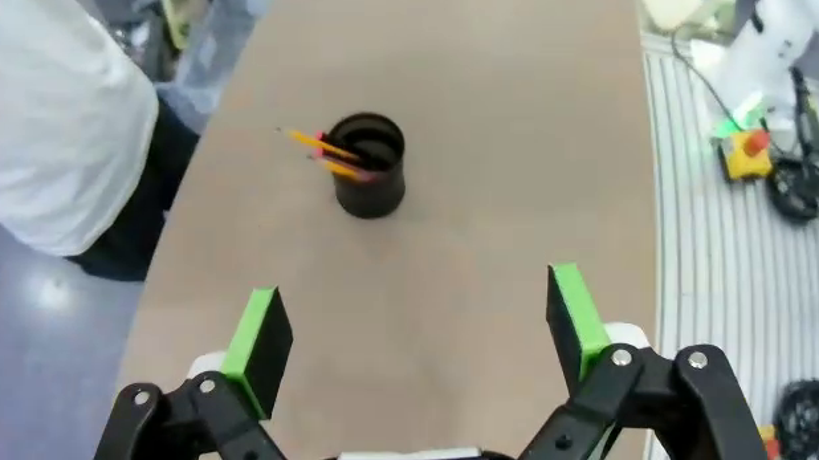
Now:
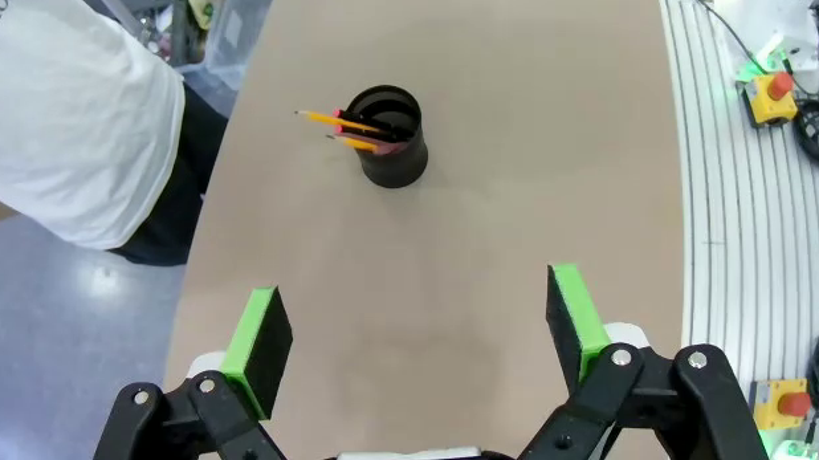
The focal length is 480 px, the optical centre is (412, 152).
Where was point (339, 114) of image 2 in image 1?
[322, 137]
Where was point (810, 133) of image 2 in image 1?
[782, 189]
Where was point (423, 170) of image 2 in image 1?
[399, 202]
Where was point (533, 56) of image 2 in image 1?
[517, 98]
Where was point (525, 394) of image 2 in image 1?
[494, 436]
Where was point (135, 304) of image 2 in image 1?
[84, 320]
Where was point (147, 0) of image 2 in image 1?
[126, 13]
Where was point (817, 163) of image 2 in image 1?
[787, 219]
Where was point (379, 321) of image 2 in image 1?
[345, 354]
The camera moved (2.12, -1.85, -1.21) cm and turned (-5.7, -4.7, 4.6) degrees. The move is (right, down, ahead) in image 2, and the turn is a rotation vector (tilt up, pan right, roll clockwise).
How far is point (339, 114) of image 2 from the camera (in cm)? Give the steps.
Match in image 1: (322, 137)
Lens distortion: small
Corrected for the turn = (322, 137) rotated by (5.7, 4.7, -4.6) degrees = (359, 95)
Disparity in x = 359 - 339 = 20 px
Pixels from centre = 359 - 412 = -53 px
Depth = (focal length * move right - pixels from centre * move ahead) / disparity = (480 * 2.12 - (-53) * (-1.21)) / 20 = (1017.6 - 64.13) / 20 = 953.47 / 20 = 47.7 cm
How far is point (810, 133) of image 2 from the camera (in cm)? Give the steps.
Match in image 1: (782, 189)
Lens distortion: too large to triangulate
Estimated depth: about 65.2 cm
